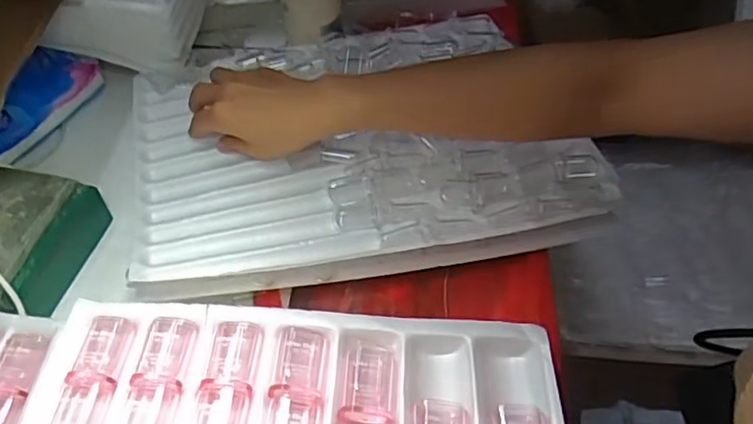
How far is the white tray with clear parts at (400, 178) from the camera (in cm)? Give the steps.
Edges: (133, 256), (617, 178)
Physical span ≈ 44.5 cm
Apparent span = √((617 - 133)² + (256 - 178)²) = 490 px
Focal length ≈ 600 px
Distance from the camera = focal length · physical span / apparent span = 600 · 44.5 / 490 = 54.5 cm
